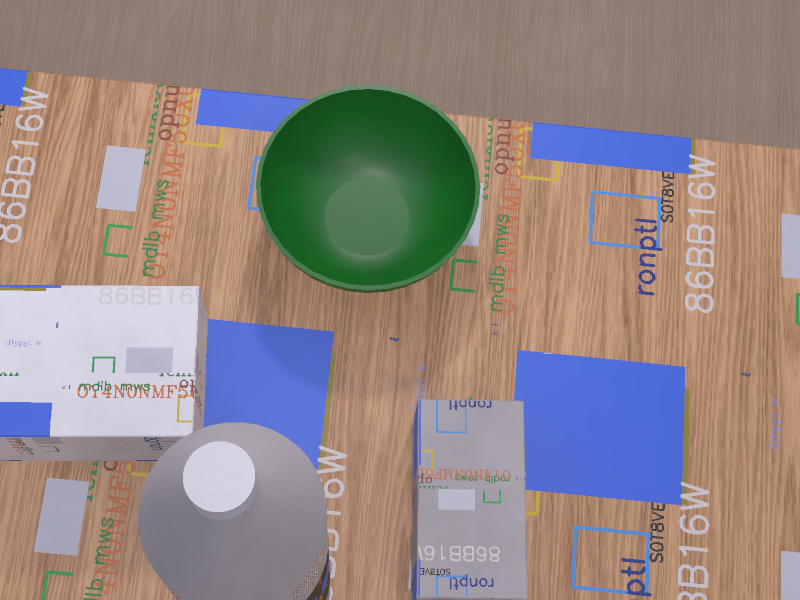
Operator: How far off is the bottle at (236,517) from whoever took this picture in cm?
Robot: approx. 60.1cm
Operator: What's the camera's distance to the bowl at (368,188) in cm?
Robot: approx. 97.1cm
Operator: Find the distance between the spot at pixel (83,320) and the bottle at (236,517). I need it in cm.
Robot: approx. 30.6cm
